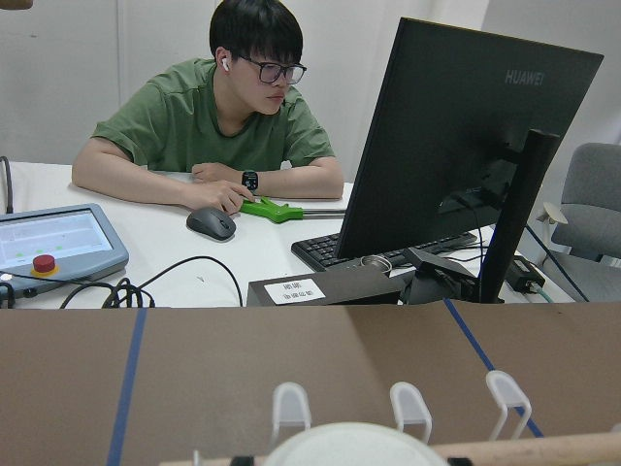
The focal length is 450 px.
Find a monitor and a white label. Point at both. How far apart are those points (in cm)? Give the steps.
Monitor: at (477, 107), depth ≈ 61.4 cm
White label: at (301, 290), depth ≈ 66.3 cm
Offset in the image plane ≈ 35.4 cm
Depth offset = 66.3 - 61.4 = 4.9 cm
Total distance = √(offset in the image plane² + depth offset²) = √(35.4² + 4.9²) = 35.7 cm
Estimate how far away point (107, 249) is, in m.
0.746
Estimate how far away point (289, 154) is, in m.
1.170
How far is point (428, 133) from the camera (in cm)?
58.4
